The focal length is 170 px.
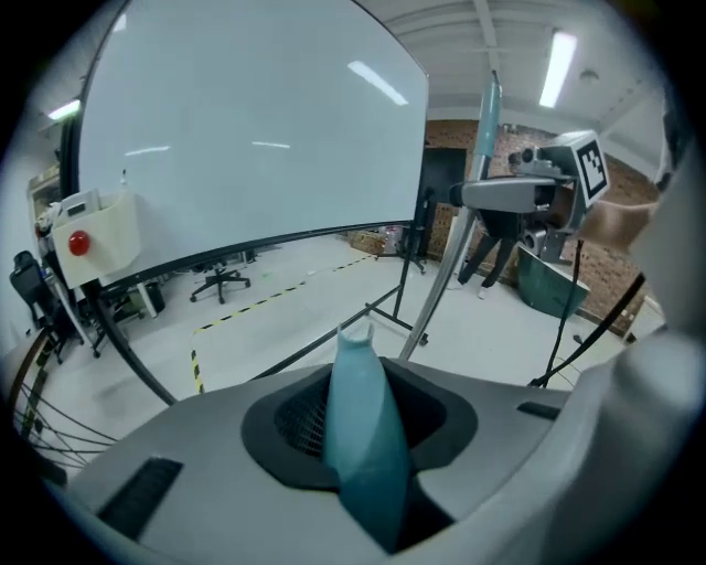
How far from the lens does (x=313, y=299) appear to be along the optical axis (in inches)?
59.93

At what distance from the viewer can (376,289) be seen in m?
1.756

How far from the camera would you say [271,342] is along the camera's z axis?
1032 millimetres

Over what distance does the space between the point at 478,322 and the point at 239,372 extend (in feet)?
6.225

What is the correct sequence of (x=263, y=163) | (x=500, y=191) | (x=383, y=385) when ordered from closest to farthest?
(x=383, y=385), (x=500, y=191), (x=263, y=163)

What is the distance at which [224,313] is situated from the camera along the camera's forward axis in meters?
1.216

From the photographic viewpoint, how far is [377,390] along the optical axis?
0.079 metres

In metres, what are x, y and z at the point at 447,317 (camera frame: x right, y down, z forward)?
(0.840, 0.351, 1.378)

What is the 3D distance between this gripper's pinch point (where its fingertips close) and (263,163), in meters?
0.387

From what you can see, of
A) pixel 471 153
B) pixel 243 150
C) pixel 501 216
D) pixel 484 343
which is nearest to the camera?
pixel 501 216

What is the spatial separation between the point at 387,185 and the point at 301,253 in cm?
228.2

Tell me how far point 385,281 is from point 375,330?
81.9 centimetres

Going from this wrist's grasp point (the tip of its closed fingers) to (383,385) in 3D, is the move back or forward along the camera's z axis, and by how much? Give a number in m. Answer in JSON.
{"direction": "back", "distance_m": 0.028}

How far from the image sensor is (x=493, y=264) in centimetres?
208.9

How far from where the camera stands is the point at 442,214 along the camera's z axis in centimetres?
241.3

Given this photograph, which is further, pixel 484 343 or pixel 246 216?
pixel 484 343

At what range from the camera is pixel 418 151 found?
2.192 feet

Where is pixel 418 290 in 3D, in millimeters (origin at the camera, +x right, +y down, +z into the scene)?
(710, 134, 1780)

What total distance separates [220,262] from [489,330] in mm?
2602

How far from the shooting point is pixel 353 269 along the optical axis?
7.123 ft

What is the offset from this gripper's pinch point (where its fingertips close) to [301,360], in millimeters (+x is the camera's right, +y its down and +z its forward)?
(-336, 450, 827)

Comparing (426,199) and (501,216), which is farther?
(426,199)

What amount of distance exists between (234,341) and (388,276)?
5.711ft

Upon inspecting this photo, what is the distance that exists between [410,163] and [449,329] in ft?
4.043

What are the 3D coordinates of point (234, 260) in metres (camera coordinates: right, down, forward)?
(-1.795, -0.265, 2.149)

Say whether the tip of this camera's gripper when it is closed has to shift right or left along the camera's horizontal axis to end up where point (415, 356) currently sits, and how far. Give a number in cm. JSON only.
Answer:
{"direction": "right", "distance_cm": 38.9}

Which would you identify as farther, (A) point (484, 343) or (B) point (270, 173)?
(A) point (484, 343)
